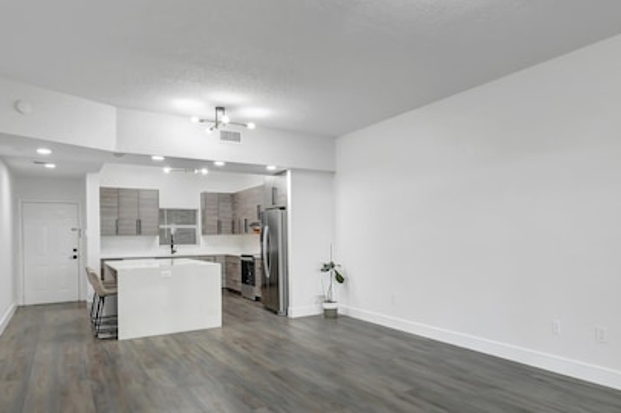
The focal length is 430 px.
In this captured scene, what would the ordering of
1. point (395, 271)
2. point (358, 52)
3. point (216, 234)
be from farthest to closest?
point (216, 234) > point (395, 271) > point (358, 52)

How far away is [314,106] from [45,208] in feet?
20.8

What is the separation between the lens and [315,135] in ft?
22.8

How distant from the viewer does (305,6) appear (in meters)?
3.09

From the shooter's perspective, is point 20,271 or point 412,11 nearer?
point 412,11

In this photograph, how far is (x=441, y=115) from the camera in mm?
5095

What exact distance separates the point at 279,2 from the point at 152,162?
13.2 ft

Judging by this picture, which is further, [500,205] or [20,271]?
[20,271]

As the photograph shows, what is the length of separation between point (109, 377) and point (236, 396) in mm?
1452

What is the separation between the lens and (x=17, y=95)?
15.7 ft

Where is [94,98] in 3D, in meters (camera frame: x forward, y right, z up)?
(5.24, -2.37, 1.19)

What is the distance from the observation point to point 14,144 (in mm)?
5235

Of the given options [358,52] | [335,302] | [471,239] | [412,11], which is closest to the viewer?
[412,11]

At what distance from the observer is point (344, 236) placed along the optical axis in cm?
688

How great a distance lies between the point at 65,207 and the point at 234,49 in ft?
22.3

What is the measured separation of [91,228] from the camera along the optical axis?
330 inches

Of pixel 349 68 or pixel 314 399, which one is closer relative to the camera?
pixel 314 399

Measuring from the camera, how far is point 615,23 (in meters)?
3.12

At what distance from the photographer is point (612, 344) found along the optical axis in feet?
10.6

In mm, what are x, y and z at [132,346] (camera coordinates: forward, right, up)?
(5413, -2087, -1689)

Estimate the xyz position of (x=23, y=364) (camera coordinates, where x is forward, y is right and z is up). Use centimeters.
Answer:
(479, -290, -164)

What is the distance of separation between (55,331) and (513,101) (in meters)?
6.62

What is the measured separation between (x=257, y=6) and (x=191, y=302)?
429cm
